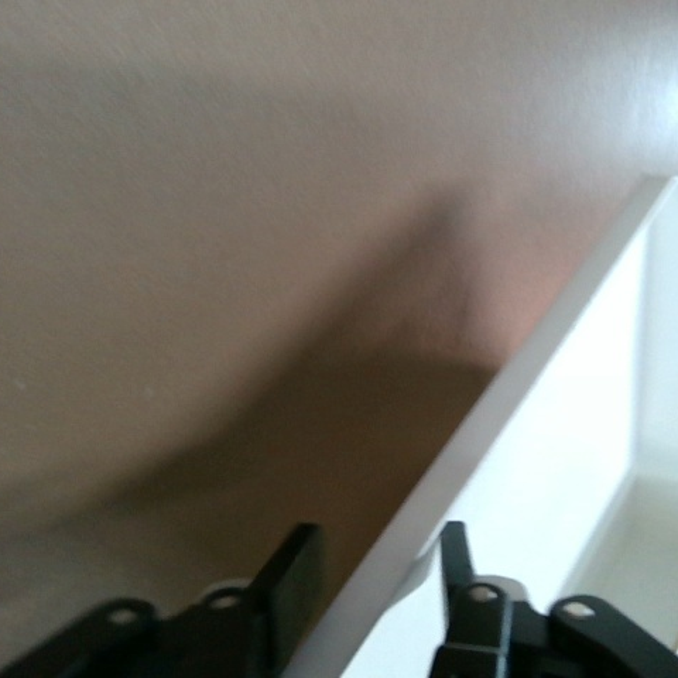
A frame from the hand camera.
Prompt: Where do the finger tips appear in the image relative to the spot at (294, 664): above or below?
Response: above

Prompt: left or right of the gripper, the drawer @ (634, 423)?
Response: right

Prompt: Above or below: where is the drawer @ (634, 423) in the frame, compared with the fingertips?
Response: above

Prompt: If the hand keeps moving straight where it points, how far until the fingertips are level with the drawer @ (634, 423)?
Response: 16.5cm

